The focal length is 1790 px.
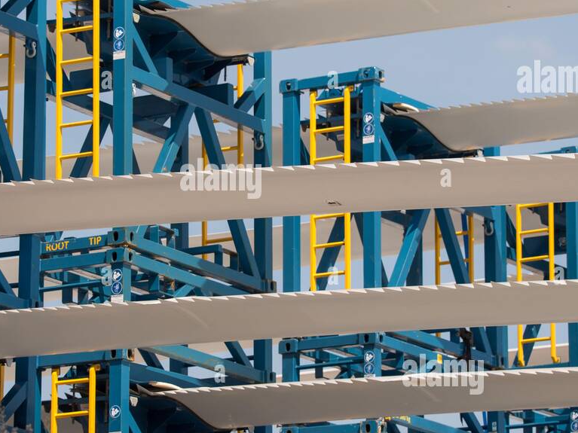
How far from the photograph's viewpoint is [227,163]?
30.3 meters

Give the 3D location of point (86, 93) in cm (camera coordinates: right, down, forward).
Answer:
(-267, -162, 2354)

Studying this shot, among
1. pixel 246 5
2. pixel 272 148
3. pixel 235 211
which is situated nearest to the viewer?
pixel 235 211

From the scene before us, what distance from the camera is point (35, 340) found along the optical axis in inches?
842

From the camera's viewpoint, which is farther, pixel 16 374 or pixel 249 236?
pixel 249 236

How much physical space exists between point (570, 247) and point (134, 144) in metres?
8.38

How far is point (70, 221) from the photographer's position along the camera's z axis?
1966 centimetres

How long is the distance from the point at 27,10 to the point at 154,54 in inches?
78.8

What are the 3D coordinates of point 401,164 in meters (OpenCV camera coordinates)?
(1.19, -0.55, 19.07)

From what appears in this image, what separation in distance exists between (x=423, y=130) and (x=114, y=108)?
6282mm

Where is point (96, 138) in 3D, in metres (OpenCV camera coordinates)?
(-2.52, -1.03, 23.40)

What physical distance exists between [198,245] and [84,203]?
8983 mm

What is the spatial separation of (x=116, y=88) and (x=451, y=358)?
781cm

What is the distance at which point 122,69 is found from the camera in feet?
75.6

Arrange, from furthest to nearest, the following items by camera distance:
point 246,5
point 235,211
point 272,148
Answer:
1. point 272,148
2. point 246,5
3. point 235,211

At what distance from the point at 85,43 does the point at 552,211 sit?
351 inches

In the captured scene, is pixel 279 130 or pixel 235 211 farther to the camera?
pixel 279 130

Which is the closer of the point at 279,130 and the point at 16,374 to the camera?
the point at 16,374

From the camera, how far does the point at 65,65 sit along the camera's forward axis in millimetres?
25783

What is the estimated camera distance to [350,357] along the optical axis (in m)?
26.3

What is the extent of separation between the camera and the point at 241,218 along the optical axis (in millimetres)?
20041

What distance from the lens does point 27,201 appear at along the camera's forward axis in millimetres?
19126

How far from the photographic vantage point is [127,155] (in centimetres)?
2267
